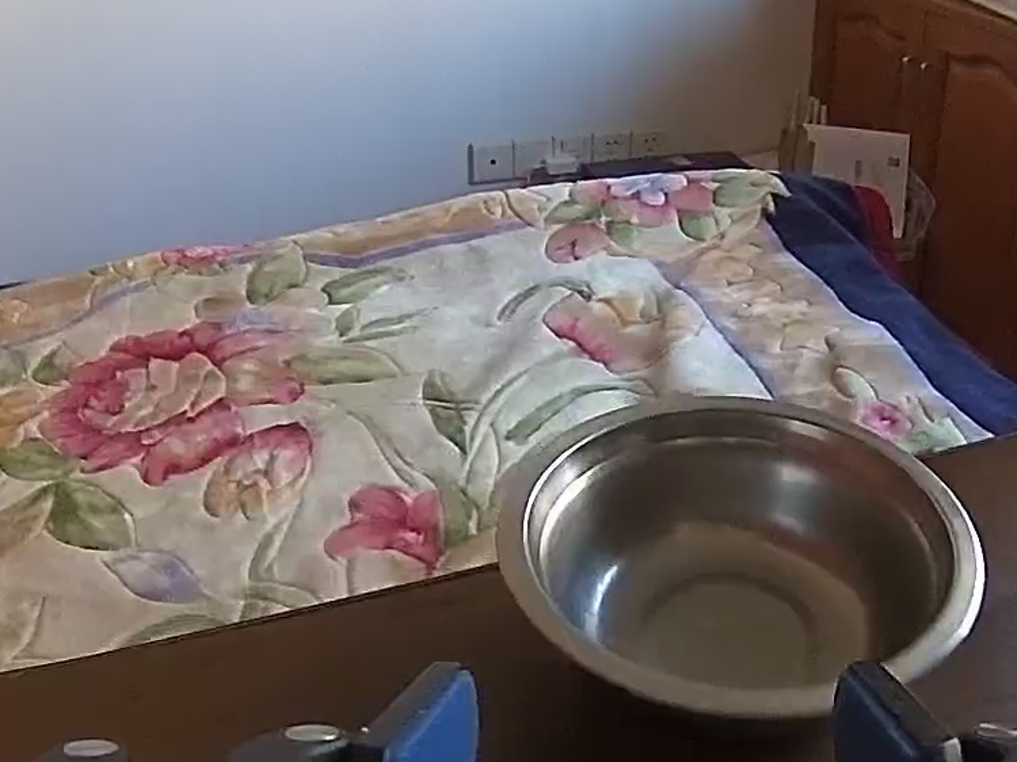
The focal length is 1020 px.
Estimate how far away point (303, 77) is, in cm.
165.2
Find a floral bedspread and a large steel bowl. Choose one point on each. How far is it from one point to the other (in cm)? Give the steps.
Floral bedspread: pixel (193, 438), depth ≈ 80.6 cm
Large steel bowl: pixel (713, 555), depth ≈ 30.9 cm
Difference across the image ≈ 42.0 cm
Depth difference = 80.6 − 30.9 = 49.7 cm
Distance = √(difference across the image² + depth difference²) = √(42.0² + 49.7²) = 65.1 cm
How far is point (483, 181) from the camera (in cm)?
190.5
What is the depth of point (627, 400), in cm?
89.6
